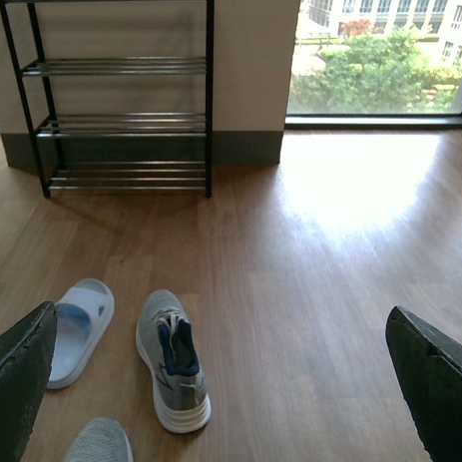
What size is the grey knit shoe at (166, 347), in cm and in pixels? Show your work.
Real size: about 24.5 cm
Edge pixels: (151, 293), (189, 431)
Size in the image = sqrt((189 - 151)^2 + (431 - 293)^2) = 143 px
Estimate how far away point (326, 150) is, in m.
1.496
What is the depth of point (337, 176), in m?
1.307
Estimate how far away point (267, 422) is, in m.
0.606
